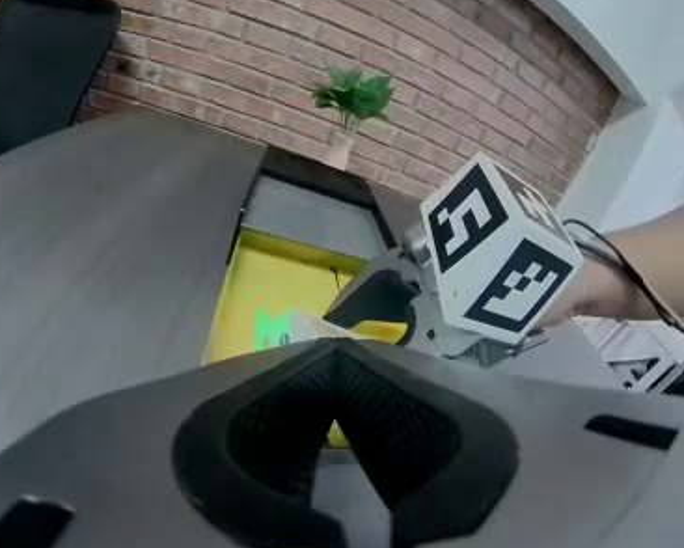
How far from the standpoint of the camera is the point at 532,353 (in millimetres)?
437

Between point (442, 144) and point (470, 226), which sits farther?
point (442, 144)

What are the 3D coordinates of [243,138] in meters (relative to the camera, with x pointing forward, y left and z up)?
(0.676, 0.274, 0.361)

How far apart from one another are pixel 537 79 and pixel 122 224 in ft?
3.55

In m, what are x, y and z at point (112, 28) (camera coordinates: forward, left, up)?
(0.362, 0.539, 0.525)

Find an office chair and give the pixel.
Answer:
(41, 36)

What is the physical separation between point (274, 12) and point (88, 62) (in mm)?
481

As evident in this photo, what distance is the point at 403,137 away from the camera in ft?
2.38

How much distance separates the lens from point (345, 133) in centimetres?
55.1

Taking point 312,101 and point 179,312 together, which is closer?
point 179,312

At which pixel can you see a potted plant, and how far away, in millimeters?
[355, 97], 432 millimeters

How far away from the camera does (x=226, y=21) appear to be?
47.2cm

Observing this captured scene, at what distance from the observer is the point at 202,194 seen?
0.42m

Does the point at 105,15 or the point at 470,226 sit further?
the point at 105,15

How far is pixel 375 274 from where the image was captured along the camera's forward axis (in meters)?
0.25

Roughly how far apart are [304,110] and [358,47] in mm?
222

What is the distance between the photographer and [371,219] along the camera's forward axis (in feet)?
1.46

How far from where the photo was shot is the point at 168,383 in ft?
0.25

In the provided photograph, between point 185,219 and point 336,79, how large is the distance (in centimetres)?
36.3
